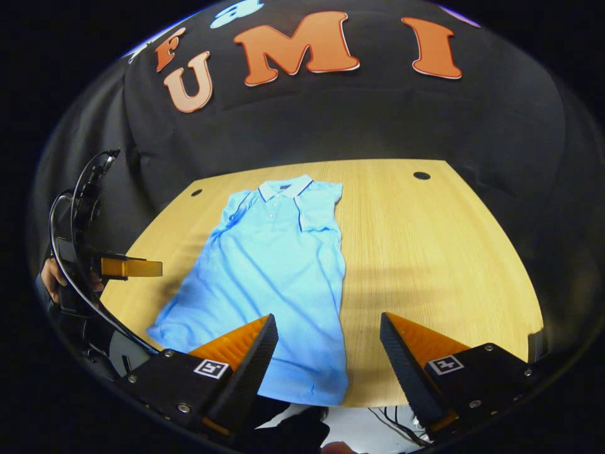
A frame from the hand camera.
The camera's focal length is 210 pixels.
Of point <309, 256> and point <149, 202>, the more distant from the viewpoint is point <149, 202>.
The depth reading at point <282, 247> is 38.7 cm.
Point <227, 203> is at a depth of 59.2 cm.
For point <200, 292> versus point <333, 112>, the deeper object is point <333, 112>.
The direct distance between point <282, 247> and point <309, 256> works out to 6.2 cm.
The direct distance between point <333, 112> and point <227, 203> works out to 44.9 cm.
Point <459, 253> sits 28.0 cm from the camera.
